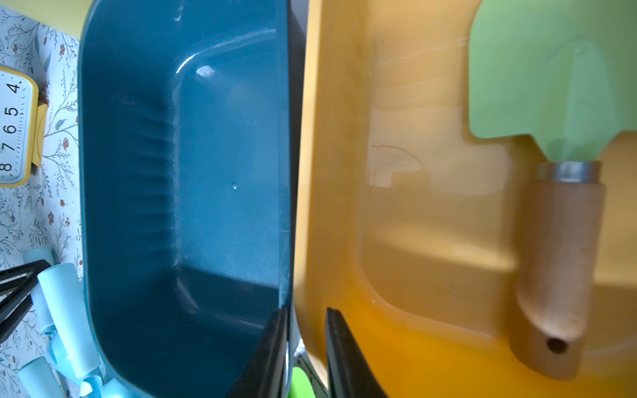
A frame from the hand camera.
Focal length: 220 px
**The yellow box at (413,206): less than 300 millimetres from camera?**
Yep.

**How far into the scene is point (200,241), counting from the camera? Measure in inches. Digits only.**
7.8

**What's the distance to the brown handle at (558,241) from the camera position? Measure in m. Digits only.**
0.093

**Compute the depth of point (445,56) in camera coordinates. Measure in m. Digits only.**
0.125

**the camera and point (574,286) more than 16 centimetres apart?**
Nope.

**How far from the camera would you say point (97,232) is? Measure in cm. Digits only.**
16.0

